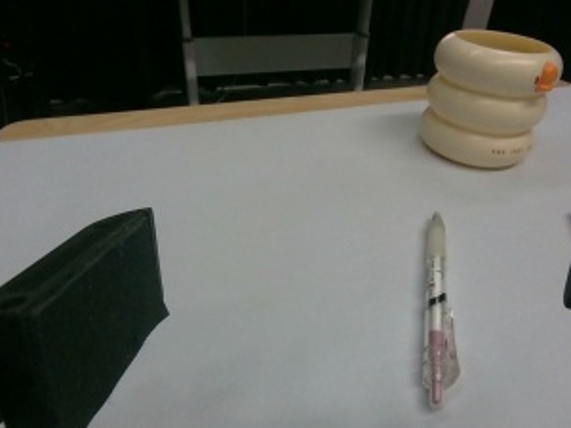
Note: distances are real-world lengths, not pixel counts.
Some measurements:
So how far is the point at (490, 92) from the point at (88, 387)?
Around 33.4 centimetres.
Depth reading at the point at (490, 92)?
The depth is 31.1 centimetres.
I need to know if the point at (151, 396) is closer than 38 centimetres to the camera. Return a boolean.
True
Compared with the point at (436, 398), is the point at (556, 31) farther from the camera? Return a boolean.
True
Straight-line distance, the point at (151, 396) to the point at (457, 318)?
That's roughly 15.4 centimetres.
Tell me: the point at (88, 387) or the point at (457, 318), which is nearer the camera?
It's the point at (88, 387).
